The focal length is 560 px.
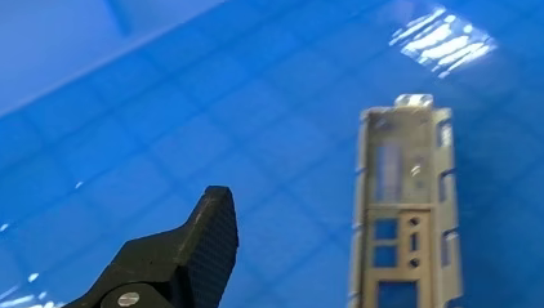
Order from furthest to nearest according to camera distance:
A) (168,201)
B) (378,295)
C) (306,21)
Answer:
1. (306,21)
2. (168,201)
3. (378,295)

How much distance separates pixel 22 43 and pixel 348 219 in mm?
179

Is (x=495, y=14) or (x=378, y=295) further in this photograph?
(x=495, y=14)

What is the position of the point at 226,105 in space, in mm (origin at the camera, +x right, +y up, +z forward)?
(-21, 24, 286)

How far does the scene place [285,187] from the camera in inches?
9.67

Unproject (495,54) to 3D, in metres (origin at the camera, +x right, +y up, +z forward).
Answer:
(0.114, 0.051, 0.273)

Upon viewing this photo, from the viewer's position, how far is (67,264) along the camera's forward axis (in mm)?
243

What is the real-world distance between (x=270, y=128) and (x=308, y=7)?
0.09m

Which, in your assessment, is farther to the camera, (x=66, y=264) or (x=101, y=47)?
(x=101, y=47)

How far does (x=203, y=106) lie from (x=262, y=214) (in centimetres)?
7.5

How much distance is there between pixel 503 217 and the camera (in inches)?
8.37

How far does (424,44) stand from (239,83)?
0.10 meters

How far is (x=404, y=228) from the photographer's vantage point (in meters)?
0.21

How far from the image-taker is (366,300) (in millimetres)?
193

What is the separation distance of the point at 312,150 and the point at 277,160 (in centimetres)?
1.6

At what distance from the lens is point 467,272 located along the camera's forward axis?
0.20m

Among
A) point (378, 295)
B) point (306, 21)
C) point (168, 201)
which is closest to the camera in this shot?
point (378, 295)

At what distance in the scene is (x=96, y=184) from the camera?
0.27 m

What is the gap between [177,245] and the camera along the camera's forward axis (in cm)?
13.1

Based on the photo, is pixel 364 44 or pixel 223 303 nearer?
pixel 223 303

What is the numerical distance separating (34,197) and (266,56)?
5.05 inches

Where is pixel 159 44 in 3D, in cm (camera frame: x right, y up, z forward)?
(-6.0, 6.0, 32.7)

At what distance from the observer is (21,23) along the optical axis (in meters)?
0.29
